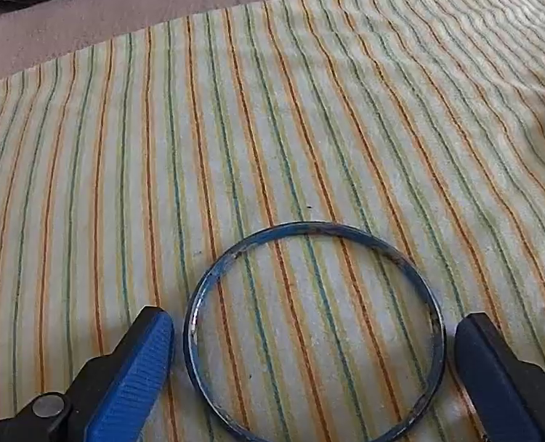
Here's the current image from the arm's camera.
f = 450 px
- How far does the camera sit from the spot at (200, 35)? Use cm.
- 19cm
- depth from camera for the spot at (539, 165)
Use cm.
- 14cm
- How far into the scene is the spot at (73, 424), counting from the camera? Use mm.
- 72mm
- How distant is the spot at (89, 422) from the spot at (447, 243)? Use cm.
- 11cm
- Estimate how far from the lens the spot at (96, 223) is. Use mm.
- 139mm
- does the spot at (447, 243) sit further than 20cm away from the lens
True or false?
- false
